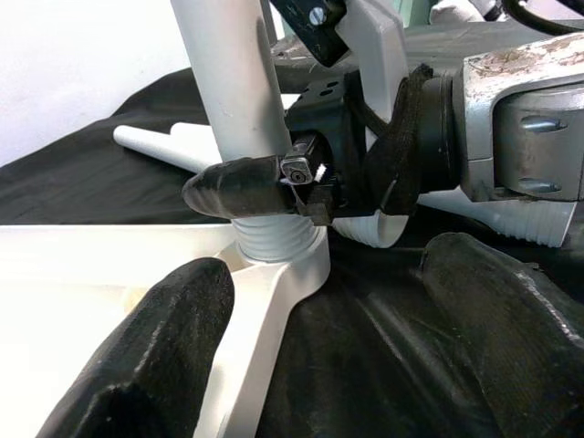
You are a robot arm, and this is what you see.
Give me the depth of the spot at pixel [280, 339]. -> The camera is separated from the spot at pixel [280, 339] by 7.6 inches.
Give me the direct distance from the spot at pixel [92, 78] to the spot at pixel [234, 135]. -> The segment joining the spot at pixel [92, 78] and the spot at pixel [234, 135] has a length of 23.0 inches.
Find the distance between the spot at pixel [335, 173] and the camera. -> The spot at pixel [335, 173] is at a depth of 5.6 inches.
From the spot at pixel [182, 328], how far is the spot at pixel [517, 82]? -> The distance from the spot at pixel [182, 328] to the spot at pixel [517, 82] is 4.6 inches.
